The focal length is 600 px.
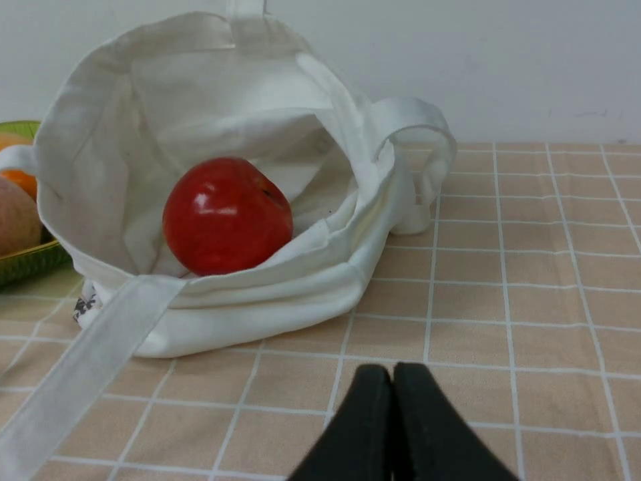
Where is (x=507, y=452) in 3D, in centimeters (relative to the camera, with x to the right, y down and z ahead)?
(8.7, 9.9, 27.7)

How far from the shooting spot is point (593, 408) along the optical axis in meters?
0.297

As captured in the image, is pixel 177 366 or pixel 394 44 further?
pixel 394 44

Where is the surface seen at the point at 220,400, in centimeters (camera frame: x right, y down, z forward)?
(-5.0, 8.1, 31.1)

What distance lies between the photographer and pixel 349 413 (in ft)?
0.315

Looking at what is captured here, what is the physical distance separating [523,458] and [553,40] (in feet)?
1.209

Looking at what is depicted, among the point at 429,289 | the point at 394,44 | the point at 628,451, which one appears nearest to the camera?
the point at 628,451

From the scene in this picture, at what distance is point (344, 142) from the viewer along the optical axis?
392mm

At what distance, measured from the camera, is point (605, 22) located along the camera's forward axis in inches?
19.22

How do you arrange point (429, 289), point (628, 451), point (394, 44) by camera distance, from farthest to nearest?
point (394, 44) > point (429, 289) > point (628, 451)

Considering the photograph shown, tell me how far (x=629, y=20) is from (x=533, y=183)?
154 millimetres

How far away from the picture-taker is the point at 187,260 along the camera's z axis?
37.8 cm

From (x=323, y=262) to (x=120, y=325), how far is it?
10.1cm

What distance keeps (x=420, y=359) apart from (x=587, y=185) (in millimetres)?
252

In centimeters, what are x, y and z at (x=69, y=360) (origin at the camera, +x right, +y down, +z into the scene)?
(-10.4, 5.0, 25.8)

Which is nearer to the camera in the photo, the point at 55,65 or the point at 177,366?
the point at 177,366

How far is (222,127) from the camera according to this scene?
435 millimetres

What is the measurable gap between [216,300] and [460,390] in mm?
134

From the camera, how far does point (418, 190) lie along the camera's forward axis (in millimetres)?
436

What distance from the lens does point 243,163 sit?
39.2 centimetres

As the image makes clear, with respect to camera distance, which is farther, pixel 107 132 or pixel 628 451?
pixel 107 132

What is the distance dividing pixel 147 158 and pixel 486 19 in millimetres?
296

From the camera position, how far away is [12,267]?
1.262 feet
